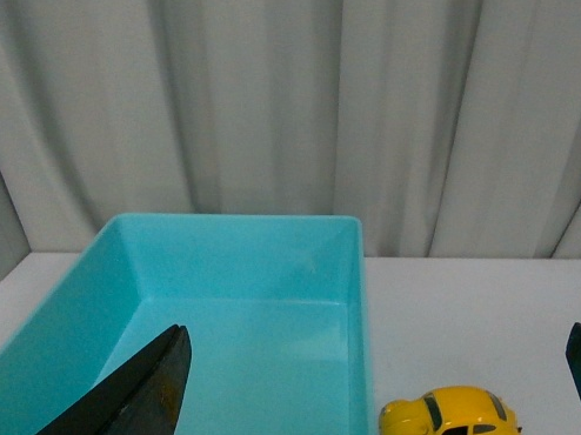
What side-to-side motion aligns the claw with the yellow beetle toy at pixel (449, 426)?
A) 7.7 cm right
B) 7.7 cm left
Answer:
A
Given the gripper's current pointing direction, how far ahead of the fingertips is the yellow beetle toy at pixel (449, 426)?
A) 39.2 cm
B) 65.7 cm
C) 23.4 cm
D) 14.0 cm
Answer:
D
Up or down relative to the camera picture to get the arm pointing at the yellow beetle toy at pixel (449, 426)?
A) up
B) down
Answer:
B
